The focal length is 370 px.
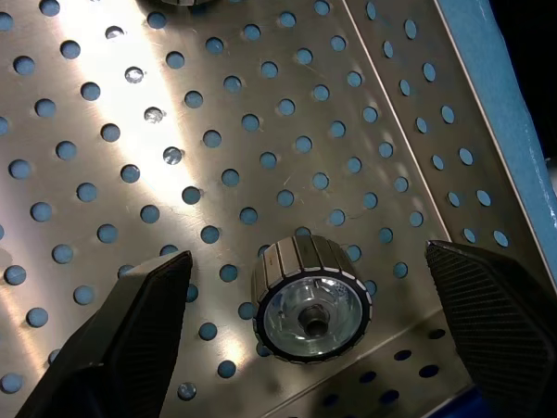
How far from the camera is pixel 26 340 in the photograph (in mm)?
111

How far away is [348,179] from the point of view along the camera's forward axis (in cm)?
13.7

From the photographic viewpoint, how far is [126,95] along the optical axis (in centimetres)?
12.0

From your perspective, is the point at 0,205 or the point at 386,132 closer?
the point at 0,205

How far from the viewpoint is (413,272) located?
14.1 centimetres

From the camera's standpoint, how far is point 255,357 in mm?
126

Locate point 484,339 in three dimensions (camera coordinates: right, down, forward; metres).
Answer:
(0.044, 0.028, 0.078)

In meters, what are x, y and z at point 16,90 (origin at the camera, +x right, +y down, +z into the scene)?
(-0.082, -0.037, 0.112)

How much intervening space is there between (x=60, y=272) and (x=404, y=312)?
122mm

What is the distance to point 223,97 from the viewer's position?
127mm

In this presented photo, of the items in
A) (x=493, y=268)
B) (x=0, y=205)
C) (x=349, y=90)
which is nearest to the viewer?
(x=493, y=268)

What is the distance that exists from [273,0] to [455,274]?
0.111 m

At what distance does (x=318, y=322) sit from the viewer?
10.6 cm

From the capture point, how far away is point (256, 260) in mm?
128

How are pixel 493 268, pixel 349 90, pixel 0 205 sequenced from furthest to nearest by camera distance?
1. pixel 349 90
2. pixel 0 205
3. pixel 493 268

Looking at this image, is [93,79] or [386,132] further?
[386,132]

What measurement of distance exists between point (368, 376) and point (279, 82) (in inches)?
4.26

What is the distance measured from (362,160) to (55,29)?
11.4cm

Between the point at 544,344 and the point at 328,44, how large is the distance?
0.116m

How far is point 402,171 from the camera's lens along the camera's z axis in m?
0.142

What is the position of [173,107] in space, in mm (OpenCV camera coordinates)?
(-36, -35, 124)

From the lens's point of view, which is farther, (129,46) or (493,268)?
(129,46)

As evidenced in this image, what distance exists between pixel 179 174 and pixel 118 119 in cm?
2.7
